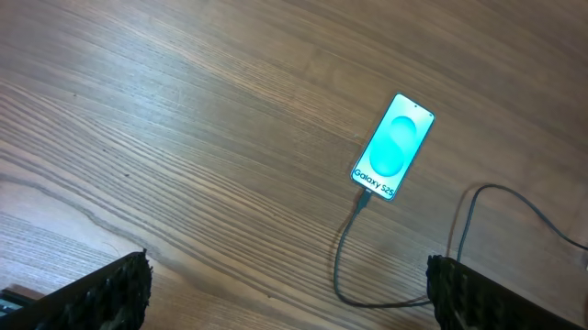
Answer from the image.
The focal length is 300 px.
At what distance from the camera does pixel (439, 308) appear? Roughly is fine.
Approximately 10 cm.
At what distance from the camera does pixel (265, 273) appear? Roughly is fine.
Approximately 40 cm.
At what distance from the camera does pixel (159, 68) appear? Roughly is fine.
Approximately 40 cm.
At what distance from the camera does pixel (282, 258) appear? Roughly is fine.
Approximately 41 cm.
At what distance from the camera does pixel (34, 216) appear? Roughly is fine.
Approximately 37 cm.
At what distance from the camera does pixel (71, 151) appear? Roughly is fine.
Approximately 38 cm.
